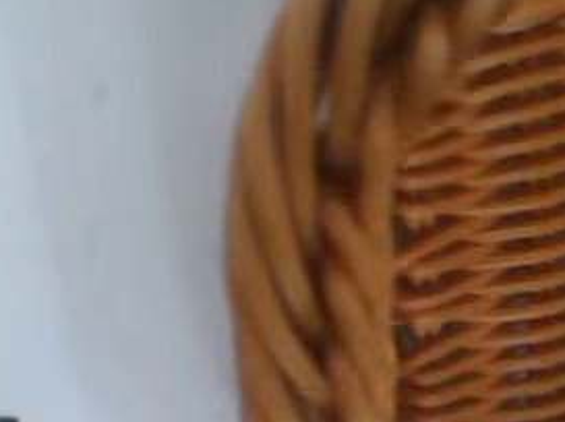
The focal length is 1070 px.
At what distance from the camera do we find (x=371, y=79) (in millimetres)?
95

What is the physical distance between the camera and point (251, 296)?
0.099 metres

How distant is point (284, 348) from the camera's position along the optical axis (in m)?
0.098

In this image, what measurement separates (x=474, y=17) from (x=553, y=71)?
3.83 inches

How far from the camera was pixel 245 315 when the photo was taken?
10.1cm

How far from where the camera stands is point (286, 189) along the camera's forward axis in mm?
96

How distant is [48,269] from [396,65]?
0.105 metres

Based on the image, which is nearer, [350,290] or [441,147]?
[350,290]

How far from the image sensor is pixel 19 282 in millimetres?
184

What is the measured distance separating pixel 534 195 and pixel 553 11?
0.033 meters

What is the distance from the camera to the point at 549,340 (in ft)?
0.666

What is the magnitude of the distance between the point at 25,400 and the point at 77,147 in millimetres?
47

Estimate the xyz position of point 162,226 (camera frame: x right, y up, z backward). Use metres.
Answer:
(-0.021, -0.003, -0.187)

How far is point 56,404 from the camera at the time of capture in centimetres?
19.3

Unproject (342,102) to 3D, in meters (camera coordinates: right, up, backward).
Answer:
(0.005, 0.009, -0.094)

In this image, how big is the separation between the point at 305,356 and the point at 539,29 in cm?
10.6

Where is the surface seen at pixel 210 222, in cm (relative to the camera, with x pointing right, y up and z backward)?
(-1.3, -0.2, -18.9)

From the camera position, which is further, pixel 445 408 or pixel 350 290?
pixel 445 408

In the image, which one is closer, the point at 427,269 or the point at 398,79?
the point at 398,79

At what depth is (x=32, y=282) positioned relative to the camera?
0.185 metres
